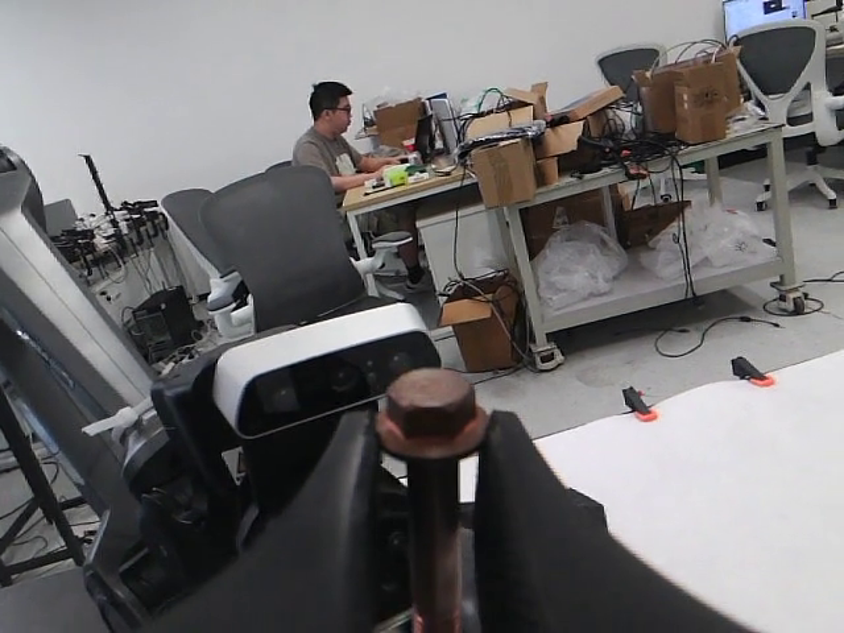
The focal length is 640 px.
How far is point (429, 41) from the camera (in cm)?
453.1
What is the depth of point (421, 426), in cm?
10.3
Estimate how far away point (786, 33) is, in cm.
342.1
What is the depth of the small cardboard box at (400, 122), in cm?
436.7
